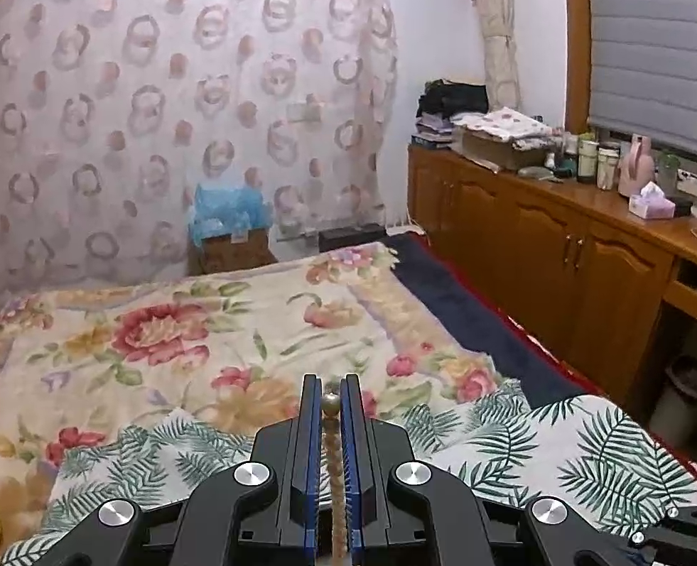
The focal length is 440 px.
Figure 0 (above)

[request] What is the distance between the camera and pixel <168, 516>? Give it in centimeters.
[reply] Roughly 7 cm.
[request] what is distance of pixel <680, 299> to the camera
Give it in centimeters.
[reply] Roughly 103 cm.
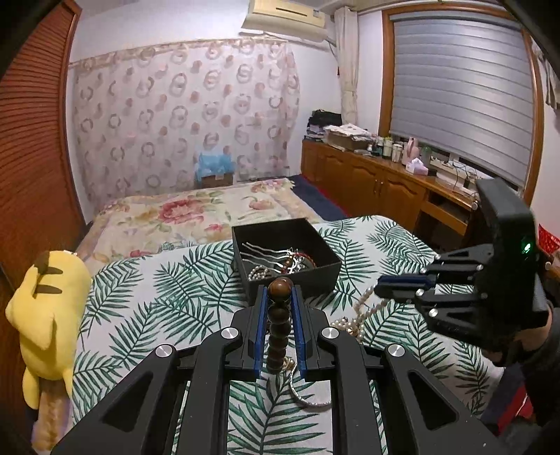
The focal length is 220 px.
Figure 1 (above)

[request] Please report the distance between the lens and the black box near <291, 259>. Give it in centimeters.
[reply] Roughly 33 cm.
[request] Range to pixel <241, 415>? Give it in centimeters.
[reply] Roughly 15 cm.
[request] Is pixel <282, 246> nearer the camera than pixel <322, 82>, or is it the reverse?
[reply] Pixel <282, 246>.
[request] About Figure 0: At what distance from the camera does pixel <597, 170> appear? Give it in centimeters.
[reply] Roughly 152 cm.
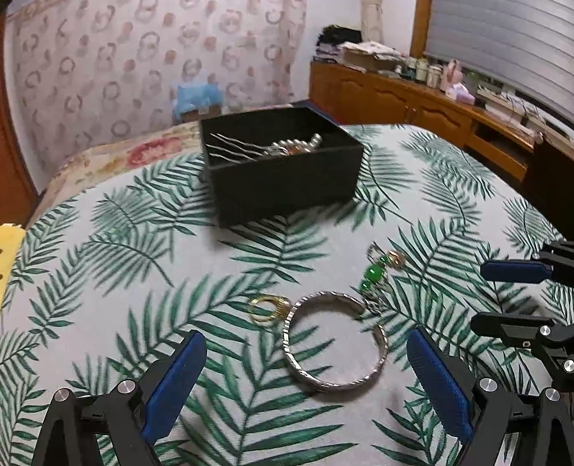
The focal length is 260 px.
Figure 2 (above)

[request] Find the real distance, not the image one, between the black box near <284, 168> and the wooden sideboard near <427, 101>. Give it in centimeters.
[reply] Roughly 142 cm.
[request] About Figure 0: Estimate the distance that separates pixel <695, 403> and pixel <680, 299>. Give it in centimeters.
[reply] Roughly 43 cm.
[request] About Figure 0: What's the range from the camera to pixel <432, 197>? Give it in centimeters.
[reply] Roughly 217 cm.
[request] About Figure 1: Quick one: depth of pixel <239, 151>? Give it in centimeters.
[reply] Roughly 202 cm.
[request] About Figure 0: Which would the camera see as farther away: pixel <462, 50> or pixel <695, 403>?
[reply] Pixel <462, 50>.
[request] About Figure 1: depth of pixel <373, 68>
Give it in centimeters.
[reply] Roughly 148 cm.
